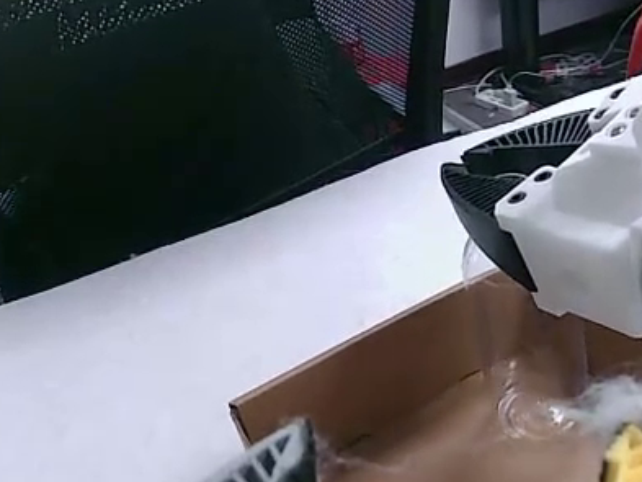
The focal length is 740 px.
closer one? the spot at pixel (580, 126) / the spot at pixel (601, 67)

the spot at pixel (580, 126)

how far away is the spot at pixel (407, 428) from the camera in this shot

12.5 in

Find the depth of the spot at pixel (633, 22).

90.4 in

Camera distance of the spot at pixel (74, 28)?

20.4 in

